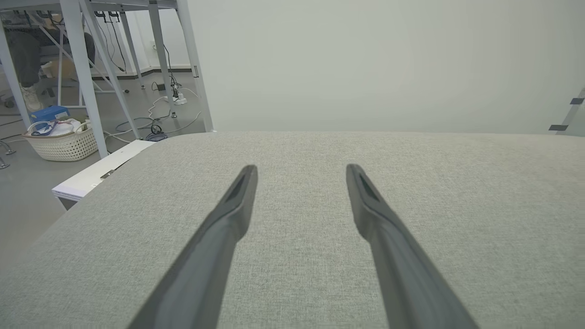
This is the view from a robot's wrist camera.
**Question:** Compare the depth of the spot at (139, 189) and the wicker basket located at (62, 141). Which is farther?
**Answer:** the wicker basket located at (62, 141)

**Question:** How much distance separates the camera from the spot at (138, 91), in inches?
**Answer:** 87.0 inches

**Question:** What distance is the spot at (261, 88) from the camera at, in inches?
**Answer:** 27.0 inches

**Question:** From the camera, how far is the spot at (471, 144), in inches?
**Answer:** 16.4 inches

